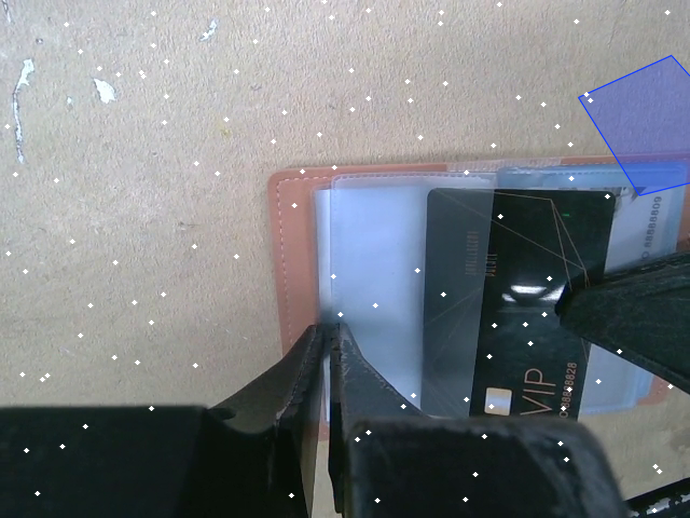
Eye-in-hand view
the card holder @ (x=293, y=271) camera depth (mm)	146
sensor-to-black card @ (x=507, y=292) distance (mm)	143
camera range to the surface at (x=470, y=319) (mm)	147
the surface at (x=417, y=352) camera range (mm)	151
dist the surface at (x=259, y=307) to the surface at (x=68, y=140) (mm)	79
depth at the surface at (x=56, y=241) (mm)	135
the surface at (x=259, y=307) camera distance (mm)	149
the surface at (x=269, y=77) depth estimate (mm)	131
